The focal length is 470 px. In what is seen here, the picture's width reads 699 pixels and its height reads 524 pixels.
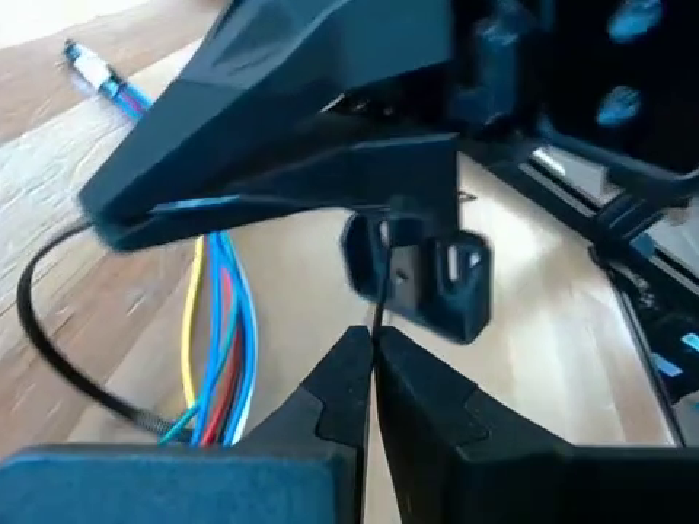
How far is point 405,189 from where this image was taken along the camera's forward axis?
122 millimetres

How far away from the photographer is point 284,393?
0.185m

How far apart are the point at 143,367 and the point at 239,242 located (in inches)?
3.20

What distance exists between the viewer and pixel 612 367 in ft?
1.115

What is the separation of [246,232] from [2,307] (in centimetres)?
11.0

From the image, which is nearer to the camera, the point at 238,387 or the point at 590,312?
the point at 238,387

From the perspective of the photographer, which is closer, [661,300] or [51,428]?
[51,428]

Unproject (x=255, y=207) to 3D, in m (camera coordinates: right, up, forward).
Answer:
(-0.021, 0.012, 0.103)

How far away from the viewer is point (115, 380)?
151mm

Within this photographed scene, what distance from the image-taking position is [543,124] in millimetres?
128

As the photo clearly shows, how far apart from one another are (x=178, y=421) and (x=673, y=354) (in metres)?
0.569

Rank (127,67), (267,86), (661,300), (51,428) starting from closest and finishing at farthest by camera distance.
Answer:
(267,86)
(51,428)
(127,67)
(661,300)

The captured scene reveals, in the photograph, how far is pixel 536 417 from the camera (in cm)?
25.6

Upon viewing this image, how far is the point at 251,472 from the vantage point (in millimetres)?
34

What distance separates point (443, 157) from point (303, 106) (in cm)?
4.0

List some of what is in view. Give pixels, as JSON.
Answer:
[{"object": "cables", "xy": [222, 328]}, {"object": "zip tie", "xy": [377, 307]}]

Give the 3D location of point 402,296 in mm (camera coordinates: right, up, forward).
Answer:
(19, -13, 176)

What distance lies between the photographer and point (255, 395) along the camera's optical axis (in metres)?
0.177
